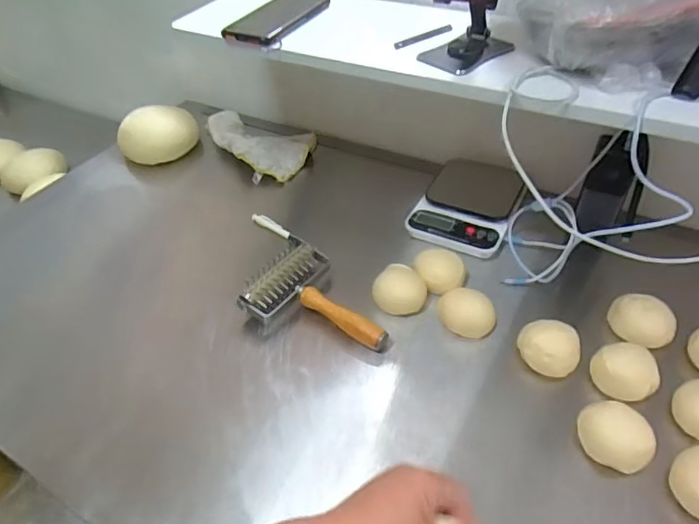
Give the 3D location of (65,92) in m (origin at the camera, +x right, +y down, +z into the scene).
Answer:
(-0.896, -0.535, 1.634)

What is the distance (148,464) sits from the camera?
20.81 inches

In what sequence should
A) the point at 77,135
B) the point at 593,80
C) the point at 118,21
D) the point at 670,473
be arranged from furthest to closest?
the point at 77,135, the point at 118,21, the point at 593,80, the point at 670,473

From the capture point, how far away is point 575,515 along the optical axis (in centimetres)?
48.8

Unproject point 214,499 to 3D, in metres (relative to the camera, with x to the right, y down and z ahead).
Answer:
(-0.129, 0.227, 0.502)

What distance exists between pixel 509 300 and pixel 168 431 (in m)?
0.432

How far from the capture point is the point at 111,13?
1446 millimetres

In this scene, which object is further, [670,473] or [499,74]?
[499,74]

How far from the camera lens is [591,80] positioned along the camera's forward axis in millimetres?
557

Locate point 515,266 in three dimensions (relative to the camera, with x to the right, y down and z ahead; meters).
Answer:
(0.220, 0.007, 0.719)

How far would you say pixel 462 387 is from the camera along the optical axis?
1.925ft

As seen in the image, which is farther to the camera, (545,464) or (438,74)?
(438,74)

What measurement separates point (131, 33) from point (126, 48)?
0.054 meters

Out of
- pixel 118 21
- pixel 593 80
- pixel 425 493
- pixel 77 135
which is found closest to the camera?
pixel 425 493

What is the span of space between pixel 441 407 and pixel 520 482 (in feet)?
0.333

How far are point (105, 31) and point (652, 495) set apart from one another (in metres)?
1.646

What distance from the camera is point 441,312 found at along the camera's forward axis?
2.096 ft

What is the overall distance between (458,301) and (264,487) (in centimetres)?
29.7

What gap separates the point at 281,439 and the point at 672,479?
14.42 inches

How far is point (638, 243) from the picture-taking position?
32.19 inches

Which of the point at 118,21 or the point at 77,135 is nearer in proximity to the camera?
the point at 118,21

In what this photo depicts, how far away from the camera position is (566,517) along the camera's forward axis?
487 mm

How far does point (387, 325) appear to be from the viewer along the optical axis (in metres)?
0.654
